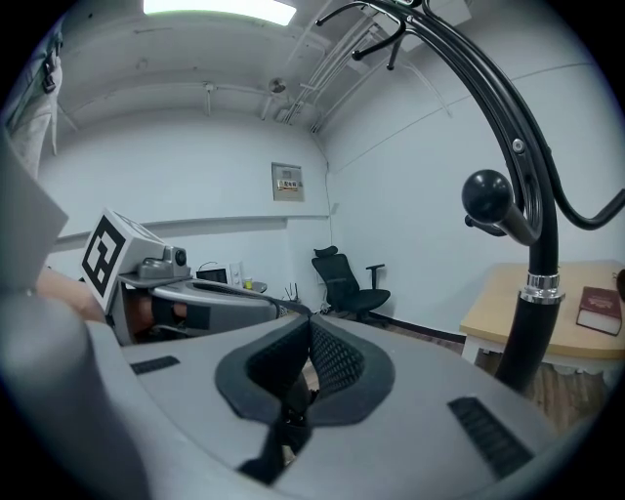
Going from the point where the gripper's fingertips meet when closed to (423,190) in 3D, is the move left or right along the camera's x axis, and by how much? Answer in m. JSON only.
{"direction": "right", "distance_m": 1.006}

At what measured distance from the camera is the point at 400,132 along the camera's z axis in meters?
1.149

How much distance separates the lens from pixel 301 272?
1.928 metres

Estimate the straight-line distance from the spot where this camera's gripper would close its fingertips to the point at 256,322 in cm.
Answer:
3.8

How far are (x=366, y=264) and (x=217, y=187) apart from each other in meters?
1.979

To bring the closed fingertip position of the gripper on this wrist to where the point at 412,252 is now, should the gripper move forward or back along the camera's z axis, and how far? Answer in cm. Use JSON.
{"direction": "forward", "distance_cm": 115.4}

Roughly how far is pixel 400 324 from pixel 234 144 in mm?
2934

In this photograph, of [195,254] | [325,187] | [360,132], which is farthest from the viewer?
[325,187]

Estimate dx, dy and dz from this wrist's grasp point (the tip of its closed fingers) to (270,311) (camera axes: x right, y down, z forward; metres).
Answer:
(-0.027, 0.000, 0.004)

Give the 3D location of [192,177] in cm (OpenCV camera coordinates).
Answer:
(-134.7, -76.6, 131.1)

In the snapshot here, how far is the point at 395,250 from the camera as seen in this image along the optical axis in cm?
140.8

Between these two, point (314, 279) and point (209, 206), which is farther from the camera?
point (314, 279)

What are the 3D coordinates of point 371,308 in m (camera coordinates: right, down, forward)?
(0.539, 0.575, 1.233)

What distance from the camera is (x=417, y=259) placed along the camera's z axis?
1225 mm

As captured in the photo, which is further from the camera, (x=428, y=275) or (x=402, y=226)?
(x=402, y=226)

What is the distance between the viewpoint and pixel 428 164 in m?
1.017

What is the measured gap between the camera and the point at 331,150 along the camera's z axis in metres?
2.027

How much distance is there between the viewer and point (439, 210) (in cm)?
100.6

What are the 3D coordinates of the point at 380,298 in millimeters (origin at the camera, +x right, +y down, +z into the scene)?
(650, 510, 1295)

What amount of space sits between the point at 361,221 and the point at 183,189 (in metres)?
2.104

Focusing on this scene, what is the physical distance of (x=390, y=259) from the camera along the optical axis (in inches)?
58.14

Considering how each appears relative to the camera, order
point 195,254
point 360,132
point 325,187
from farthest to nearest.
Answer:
1. point 325,187
2. point 360,132
3. point 195,254

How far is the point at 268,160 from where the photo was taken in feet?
5.734

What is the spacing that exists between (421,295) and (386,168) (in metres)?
1.343

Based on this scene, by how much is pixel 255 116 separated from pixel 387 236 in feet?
7.947

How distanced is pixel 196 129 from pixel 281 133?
117.6 centimetres

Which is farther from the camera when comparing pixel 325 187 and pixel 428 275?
pixel 325 187
